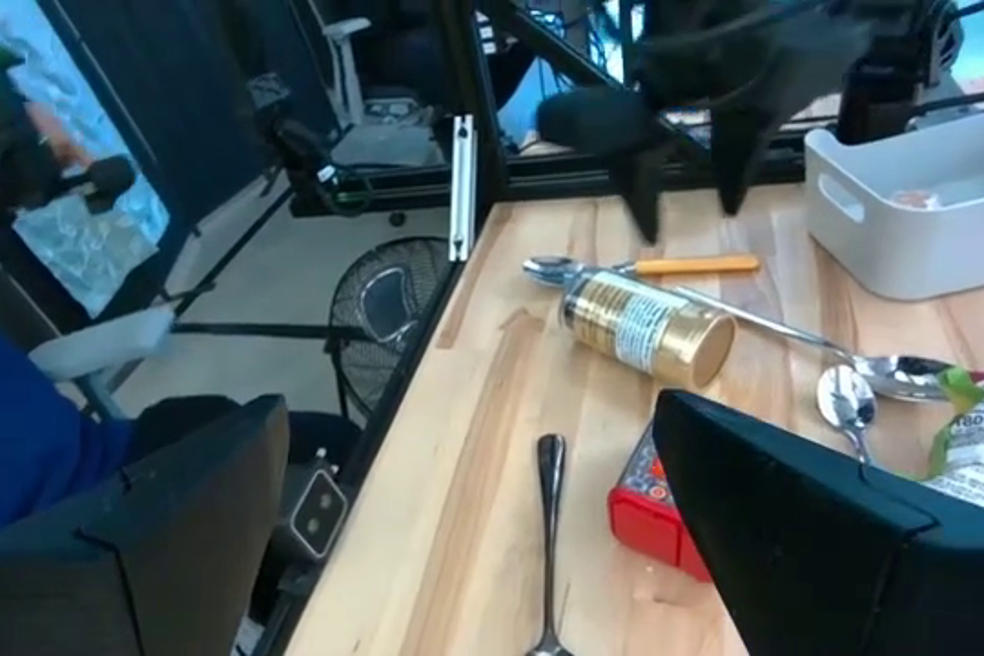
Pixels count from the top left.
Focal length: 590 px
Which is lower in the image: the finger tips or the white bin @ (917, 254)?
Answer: The finger tips are lower in the image.
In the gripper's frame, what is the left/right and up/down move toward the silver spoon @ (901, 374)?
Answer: To center the silver spoon @ (901, 374) on the tool axis, the gripper moves 272 mm right and 97 mm down.
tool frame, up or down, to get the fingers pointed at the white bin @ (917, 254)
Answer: For pointing at the white bin @ (917, 254), the required vertical shift in the gripper's own frame is down.
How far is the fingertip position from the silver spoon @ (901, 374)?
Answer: The distance from the fingertips to the silver spoon @ (901, 374) is 365 mm.
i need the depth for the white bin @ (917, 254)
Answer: The camera depth at the white bin @ (917, 254) is 385 mm.
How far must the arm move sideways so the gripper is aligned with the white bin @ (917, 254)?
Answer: The left/right displacement of the white bin @ (917, 254) relative to the tool tip is 310 mm right.
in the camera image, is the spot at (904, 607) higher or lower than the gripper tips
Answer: The spot at (904, 607) is lower in the camera image.
